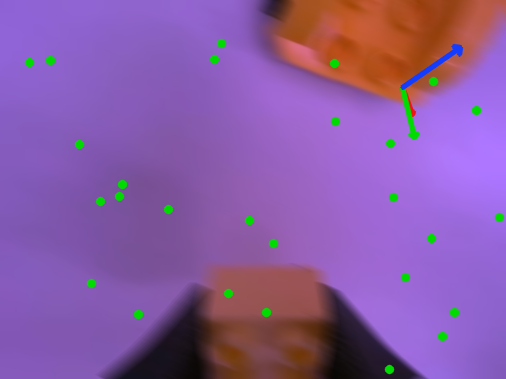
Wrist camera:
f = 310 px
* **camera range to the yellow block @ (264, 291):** 85 mm
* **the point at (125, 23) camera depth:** 97 mm
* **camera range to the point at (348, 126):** 121 mm
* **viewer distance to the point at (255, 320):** 79 mm
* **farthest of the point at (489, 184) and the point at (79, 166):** the point at (489, 184)
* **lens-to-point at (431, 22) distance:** 88 mm
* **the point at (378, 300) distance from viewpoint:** 164 mm
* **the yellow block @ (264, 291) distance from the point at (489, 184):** 124 mm
